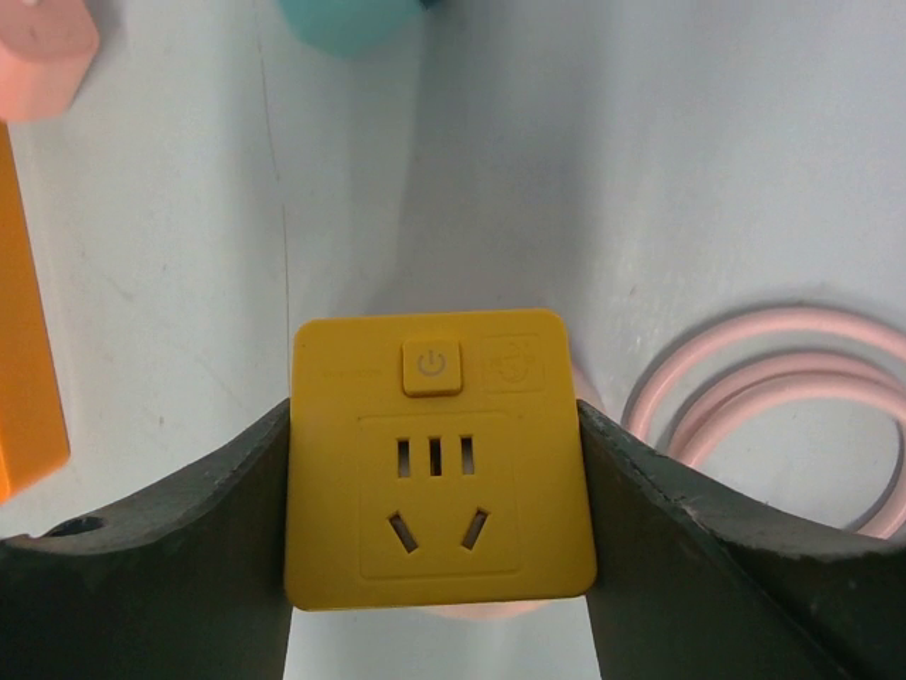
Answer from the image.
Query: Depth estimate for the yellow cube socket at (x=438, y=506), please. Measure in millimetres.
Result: Approx. 114 millimetres.
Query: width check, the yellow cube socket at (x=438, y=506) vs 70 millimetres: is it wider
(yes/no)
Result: No.
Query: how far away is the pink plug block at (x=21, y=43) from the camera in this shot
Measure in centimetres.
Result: Approx. 16.7 centimetres.
